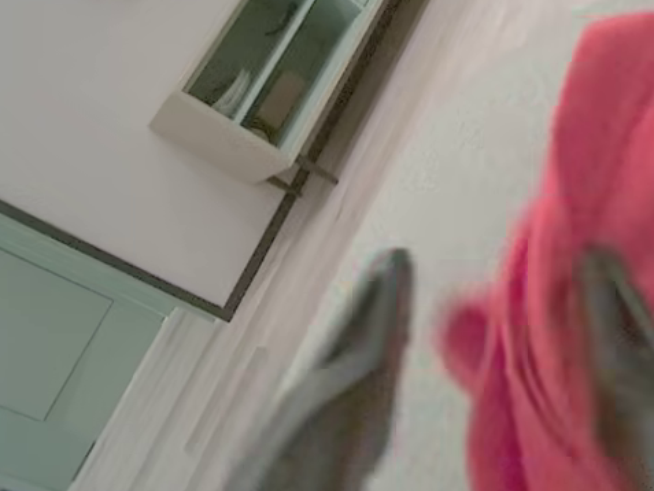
Question: depth of point x=479, y=40
Answer: around 1.58 metres

Question: So how far away from us is point x=306, y=84 in this picture?
Answer: around 2.08 metres

Question: i need the depth for point x=231, y=279
Answer: around 2.26 metres

Question: depth check: point x=294, y=85 vs point x=484, y=37, which is farther
Answer: point x=294, y=85

Question: I'd like the distance from the camera to point x=250, y=26.
Answer: around 2.04 metres

Question: Estimate how far from the lens point x=377, y=126 is.
Answer: around 1.94 metres

Question: how far is it point x=306, y=84 to point x=484, y=37
Answer: around 0.68 metres

